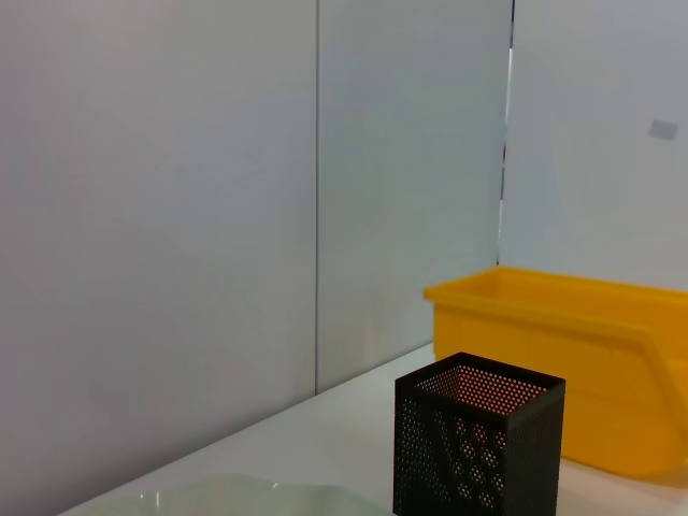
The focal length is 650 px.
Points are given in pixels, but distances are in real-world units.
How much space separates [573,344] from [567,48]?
1.649 ft

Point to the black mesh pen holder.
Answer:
(478, 445)

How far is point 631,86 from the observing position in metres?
0.80

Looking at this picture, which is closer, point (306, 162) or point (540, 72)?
point (306, 162)

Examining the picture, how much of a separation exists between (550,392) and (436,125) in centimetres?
45.4

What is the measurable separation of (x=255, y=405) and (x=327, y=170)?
22.5 centimetres

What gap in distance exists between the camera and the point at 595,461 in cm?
49.3

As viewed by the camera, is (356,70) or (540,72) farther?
(540,72)

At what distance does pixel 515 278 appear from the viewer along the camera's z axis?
63.1 centimetres

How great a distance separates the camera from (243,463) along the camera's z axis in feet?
1.65

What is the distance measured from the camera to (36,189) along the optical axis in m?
0.41

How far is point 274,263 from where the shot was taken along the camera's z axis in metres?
0.57

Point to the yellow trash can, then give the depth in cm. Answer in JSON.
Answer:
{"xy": [559, 360], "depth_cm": 48.9}

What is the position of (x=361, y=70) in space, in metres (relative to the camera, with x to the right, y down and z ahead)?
(0.024, -0.184, 0.633)

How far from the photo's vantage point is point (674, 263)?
0.81 meters

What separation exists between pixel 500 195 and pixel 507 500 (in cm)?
61.8

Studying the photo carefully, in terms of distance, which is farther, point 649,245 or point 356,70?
point 649,245

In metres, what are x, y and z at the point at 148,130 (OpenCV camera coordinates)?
(-0.132, -0.092, 0.462)

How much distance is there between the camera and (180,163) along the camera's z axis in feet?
1.59
